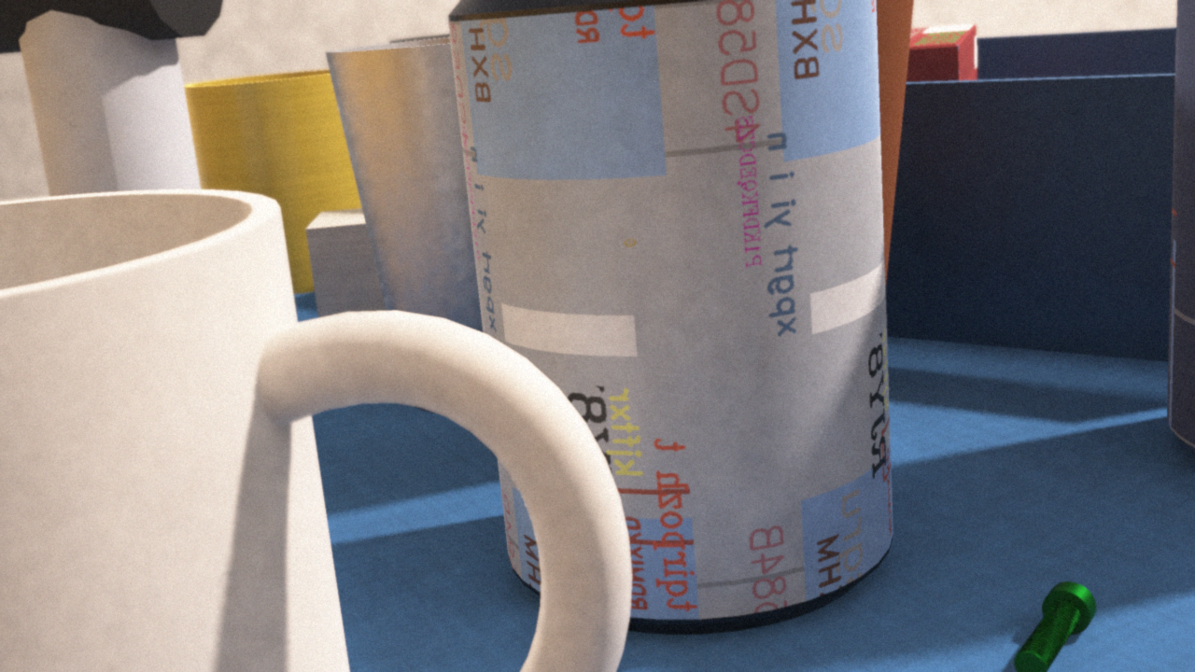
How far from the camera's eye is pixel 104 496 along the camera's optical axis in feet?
0.40

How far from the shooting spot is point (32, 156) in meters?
3.39

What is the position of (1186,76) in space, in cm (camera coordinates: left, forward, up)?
(-11.7, 26.1, 5.2)

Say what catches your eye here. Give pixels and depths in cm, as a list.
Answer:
- bolt (1056, 625): 20.5 cm

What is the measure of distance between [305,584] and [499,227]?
0.09 m

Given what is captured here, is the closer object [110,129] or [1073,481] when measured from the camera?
[1073,481]

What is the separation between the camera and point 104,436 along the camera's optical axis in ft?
0.40

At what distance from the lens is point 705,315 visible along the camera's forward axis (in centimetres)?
20.7

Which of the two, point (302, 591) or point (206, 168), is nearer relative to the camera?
point (302, 591)

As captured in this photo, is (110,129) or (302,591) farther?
(110,129)

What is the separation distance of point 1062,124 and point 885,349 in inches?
5.79

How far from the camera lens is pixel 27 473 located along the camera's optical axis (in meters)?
0.12

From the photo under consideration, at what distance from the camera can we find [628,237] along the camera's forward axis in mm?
204

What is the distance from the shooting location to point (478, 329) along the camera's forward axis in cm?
34.8

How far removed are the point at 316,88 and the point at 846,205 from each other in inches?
13.82

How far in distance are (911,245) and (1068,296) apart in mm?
47

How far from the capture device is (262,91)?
512mm

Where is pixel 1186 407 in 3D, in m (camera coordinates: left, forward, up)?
(-0.123, 0.273, -0.015)
